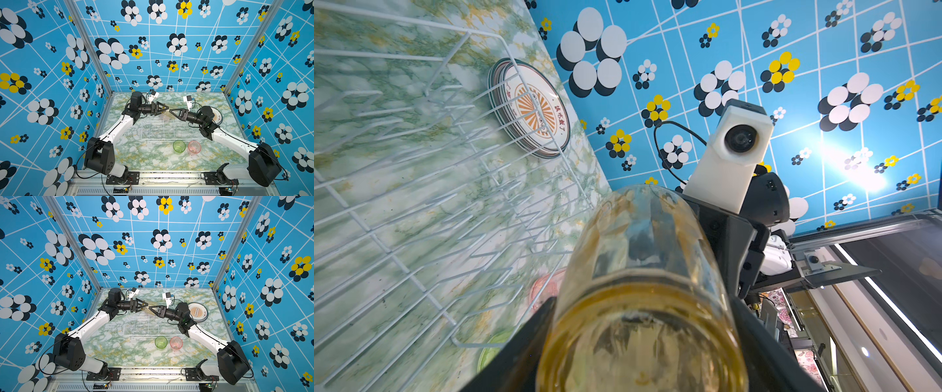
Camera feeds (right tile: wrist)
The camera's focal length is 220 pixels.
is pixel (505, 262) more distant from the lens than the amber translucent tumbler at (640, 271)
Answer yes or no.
yes
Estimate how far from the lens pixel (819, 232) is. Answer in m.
around 0.754 m
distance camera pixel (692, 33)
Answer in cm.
around 60.7 cm
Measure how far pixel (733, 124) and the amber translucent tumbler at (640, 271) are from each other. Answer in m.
around 0.127 m
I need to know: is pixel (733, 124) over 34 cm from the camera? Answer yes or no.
no
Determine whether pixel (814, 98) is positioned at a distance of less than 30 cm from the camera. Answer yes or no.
no
